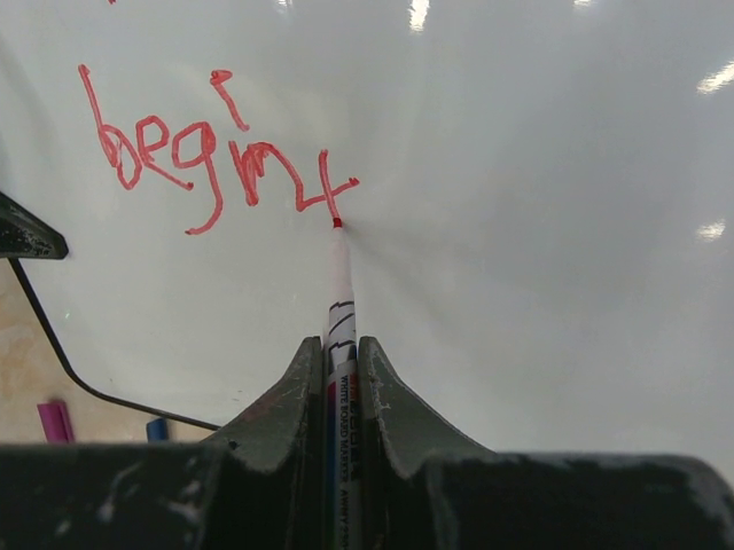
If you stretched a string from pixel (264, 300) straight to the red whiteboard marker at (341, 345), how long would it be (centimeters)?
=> 10.1
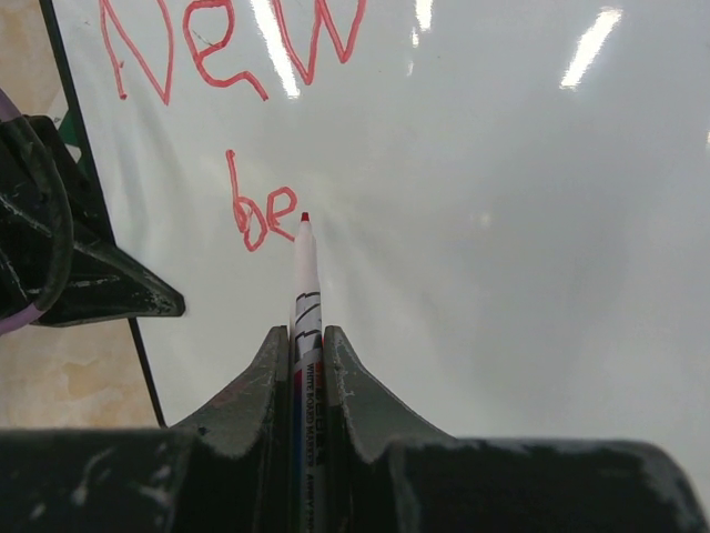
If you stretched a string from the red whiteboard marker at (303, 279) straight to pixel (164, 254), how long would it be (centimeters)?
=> 11.2
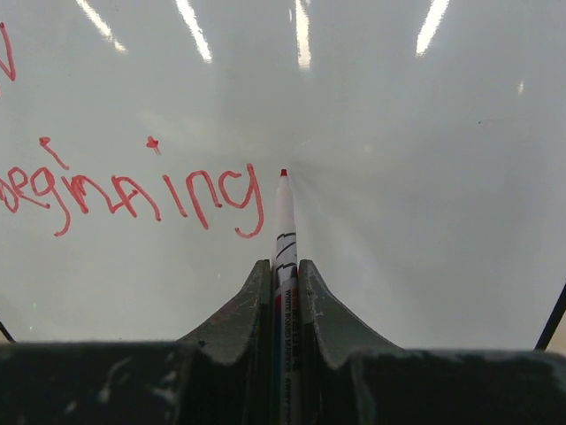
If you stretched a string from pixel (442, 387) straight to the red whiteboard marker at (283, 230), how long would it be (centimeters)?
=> 12.1
